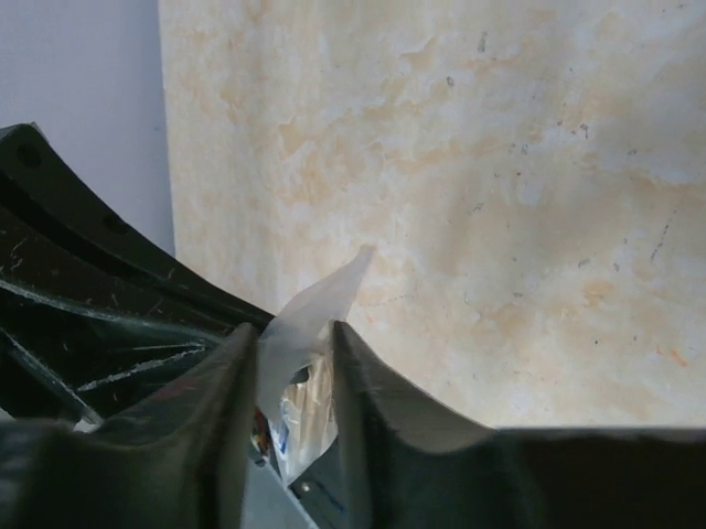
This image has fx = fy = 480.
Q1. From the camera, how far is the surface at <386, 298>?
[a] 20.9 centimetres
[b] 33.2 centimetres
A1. b

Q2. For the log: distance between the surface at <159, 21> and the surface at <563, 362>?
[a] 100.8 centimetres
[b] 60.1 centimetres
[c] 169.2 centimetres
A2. b

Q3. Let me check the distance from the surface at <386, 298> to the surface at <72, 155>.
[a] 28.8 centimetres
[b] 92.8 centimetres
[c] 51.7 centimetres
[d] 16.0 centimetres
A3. c

